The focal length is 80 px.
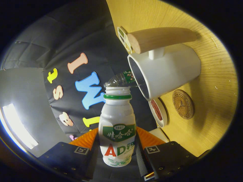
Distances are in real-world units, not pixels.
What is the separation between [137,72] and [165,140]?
1.493 feet

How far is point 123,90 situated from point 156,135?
49.6 centimetres

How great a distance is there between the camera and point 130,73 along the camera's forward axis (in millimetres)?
355

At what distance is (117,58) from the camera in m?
0.727

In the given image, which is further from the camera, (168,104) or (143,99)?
(143,99)

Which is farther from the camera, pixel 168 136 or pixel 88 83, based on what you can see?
pixel 88 83

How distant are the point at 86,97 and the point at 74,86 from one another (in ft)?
0.652

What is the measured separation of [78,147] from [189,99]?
0.234 m

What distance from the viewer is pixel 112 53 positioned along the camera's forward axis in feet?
2.393

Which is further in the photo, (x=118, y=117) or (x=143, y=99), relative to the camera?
(x=143, y=99)

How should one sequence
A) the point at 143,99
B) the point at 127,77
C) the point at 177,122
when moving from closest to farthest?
the point at 177,122 < the point at 127,77 < the point at 143,99

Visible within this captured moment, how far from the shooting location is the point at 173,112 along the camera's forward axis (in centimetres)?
26.6

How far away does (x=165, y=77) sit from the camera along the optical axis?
0.286ft

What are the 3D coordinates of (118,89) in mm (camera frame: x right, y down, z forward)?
(-4, -2, 107)

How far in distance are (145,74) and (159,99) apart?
329 mm

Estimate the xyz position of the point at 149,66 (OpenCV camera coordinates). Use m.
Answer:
(0.030, -0.031, 0.085)

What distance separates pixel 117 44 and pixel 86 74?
479 mm

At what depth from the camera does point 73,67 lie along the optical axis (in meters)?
0.781

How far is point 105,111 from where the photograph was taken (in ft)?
0.343

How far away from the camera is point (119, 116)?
100mm

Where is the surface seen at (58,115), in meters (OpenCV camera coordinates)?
(-0.860, 0.369, 0.846)

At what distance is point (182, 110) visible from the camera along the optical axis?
18.7 centimetres

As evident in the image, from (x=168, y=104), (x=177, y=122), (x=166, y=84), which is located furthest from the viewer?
(x=168, y=104)
